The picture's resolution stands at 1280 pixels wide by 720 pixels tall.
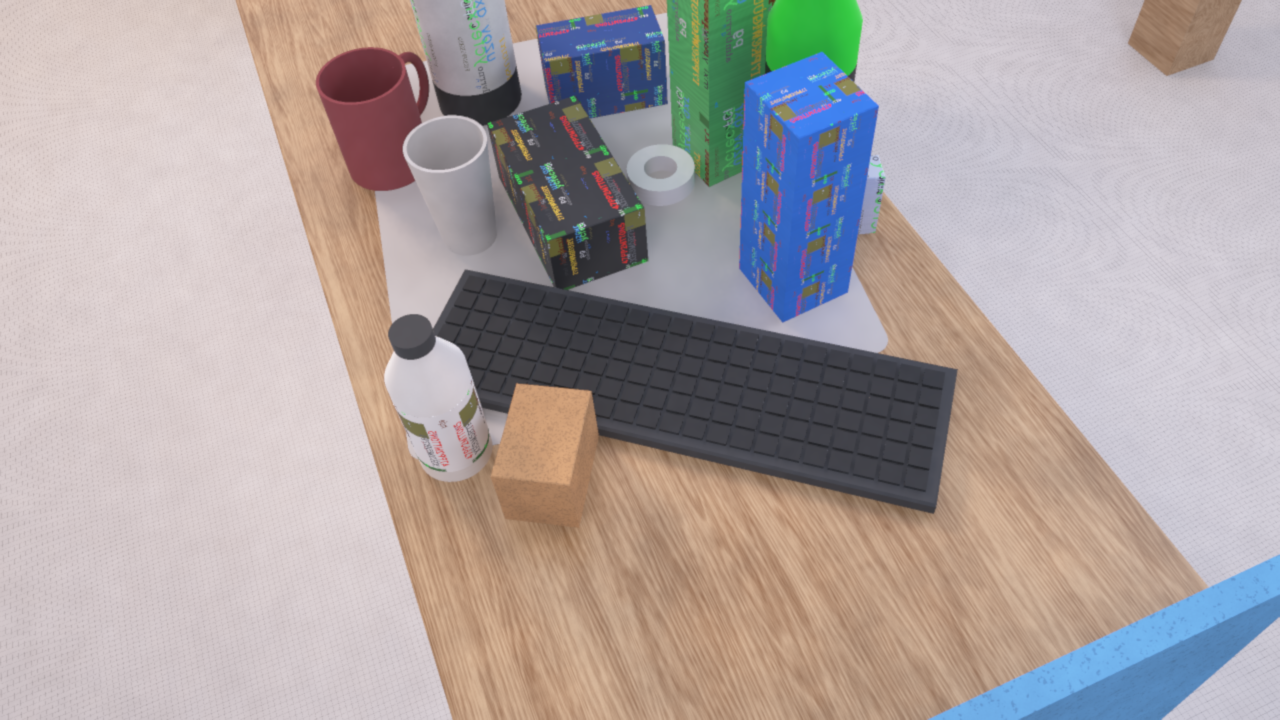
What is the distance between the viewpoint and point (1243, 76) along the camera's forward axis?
2.235 metres

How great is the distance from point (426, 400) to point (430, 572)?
136 mm

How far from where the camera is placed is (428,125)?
881 mm

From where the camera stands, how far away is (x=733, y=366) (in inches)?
32.62

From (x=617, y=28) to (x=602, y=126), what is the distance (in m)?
0.097

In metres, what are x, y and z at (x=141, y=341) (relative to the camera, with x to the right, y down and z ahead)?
(-0.965, -0.036, 1.962)

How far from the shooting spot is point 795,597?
0.723m

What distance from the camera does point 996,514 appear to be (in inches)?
29.62

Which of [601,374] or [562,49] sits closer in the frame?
[601,374]

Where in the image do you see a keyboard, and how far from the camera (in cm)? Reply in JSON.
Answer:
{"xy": [713, 387], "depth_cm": 81.4}

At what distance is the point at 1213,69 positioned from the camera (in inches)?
88.78

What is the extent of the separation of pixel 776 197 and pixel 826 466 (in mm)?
209

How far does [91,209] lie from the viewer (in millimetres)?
2193

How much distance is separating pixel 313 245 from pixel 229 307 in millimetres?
1158

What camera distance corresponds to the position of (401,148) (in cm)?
96.5

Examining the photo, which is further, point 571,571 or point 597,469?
point 597,469

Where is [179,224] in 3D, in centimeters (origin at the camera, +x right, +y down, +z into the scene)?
(-97.7, -28.7, 214.9)

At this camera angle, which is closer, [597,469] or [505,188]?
[597,469]
